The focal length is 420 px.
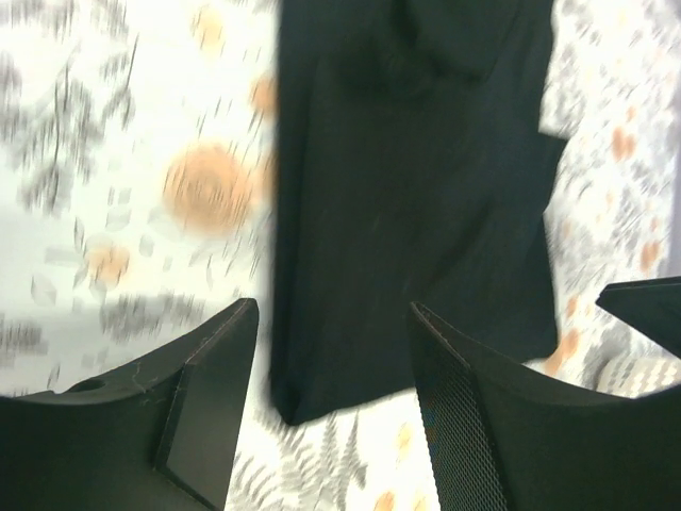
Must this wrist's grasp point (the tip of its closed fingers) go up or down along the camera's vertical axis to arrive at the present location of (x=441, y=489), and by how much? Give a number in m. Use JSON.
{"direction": "down", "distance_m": 0.037}

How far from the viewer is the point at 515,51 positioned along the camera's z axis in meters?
0.312

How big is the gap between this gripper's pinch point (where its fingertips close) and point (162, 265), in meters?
0.075

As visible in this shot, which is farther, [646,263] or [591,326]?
[646,263]

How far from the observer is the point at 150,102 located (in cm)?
16.7

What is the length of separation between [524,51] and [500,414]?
0.335 meters

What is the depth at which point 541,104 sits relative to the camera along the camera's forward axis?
340 mm

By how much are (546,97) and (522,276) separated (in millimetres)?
167

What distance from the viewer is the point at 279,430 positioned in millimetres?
212

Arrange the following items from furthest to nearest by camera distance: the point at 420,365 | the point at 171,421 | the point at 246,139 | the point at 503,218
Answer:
1. the point at 503,218
2. the point at 246,139
3. the point at 420,365
4. the point at 171,421

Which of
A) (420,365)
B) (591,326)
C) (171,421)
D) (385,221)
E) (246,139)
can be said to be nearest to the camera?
(171,421)

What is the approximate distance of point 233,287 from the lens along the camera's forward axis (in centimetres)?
19.3

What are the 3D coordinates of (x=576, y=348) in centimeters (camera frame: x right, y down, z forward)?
(25.6, 9.3, 43.4)

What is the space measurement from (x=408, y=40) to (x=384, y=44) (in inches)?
0.74

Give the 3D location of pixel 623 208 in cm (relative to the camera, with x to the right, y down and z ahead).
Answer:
(35.1, -6.2, 49.8)

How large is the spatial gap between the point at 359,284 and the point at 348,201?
0.150 feet

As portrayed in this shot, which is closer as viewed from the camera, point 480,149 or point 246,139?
point 246,139

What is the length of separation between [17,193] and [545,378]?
0.168 metres

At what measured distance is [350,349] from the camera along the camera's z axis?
228 millimetres

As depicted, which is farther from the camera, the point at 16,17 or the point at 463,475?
the point at 16,17

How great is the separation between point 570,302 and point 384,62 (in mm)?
324

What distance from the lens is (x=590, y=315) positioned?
452 millimetres

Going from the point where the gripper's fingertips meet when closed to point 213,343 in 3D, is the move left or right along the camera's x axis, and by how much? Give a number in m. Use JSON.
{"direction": "left", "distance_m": 0.028}

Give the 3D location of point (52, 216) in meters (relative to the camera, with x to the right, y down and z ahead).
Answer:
(-0.100, -0.015, 0.148)

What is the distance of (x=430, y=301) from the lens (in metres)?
0.263

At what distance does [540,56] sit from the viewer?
32.7 centimetres

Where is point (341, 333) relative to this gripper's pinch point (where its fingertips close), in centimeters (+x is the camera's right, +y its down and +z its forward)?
(0.6, 2.2, 7.5)
